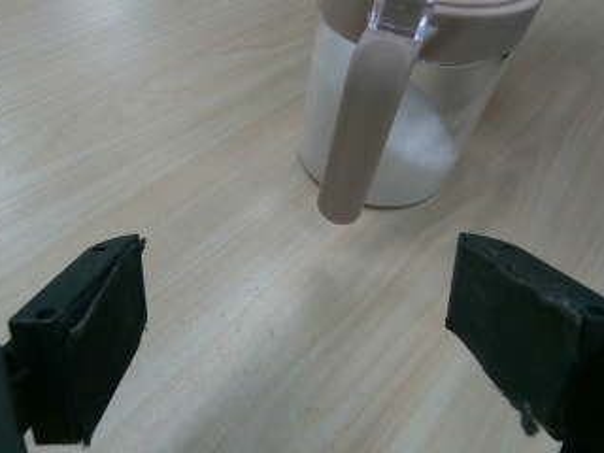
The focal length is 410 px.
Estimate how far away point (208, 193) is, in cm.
20.0
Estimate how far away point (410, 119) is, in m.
0.161
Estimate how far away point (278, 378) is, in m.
0.143
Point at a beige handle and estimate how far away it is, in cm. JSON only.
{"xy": [384, 57], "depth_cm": 11.9}
